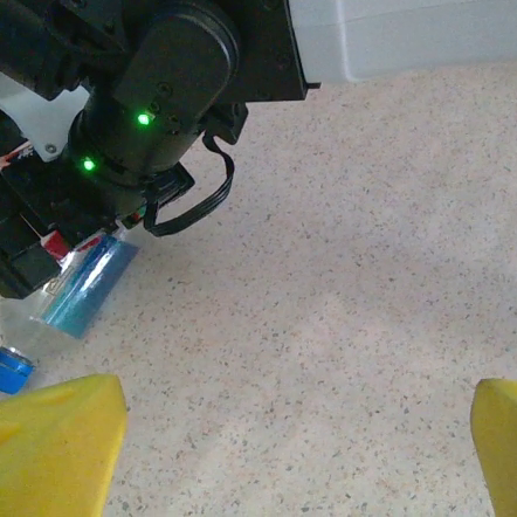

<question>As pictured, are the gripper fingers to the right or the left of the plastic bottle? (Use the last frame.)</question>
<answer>Right</answer>
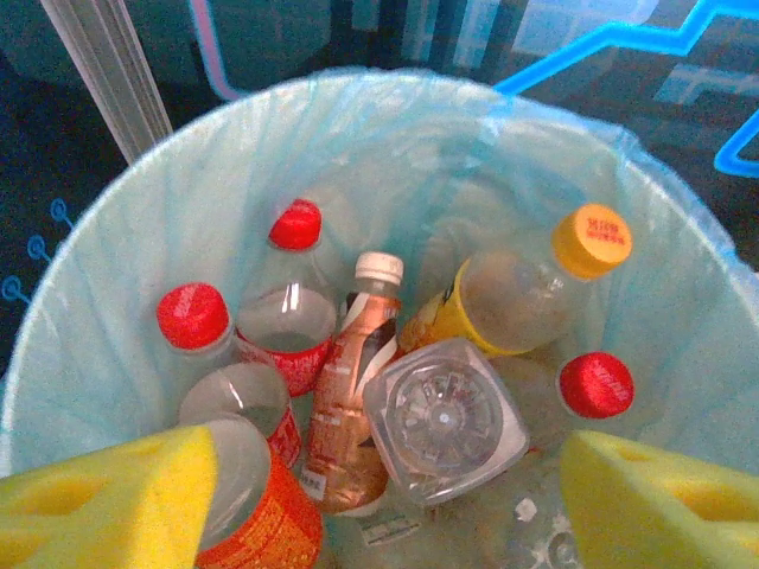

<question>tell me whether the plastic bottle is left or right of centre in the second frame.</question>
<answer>Right</answer>
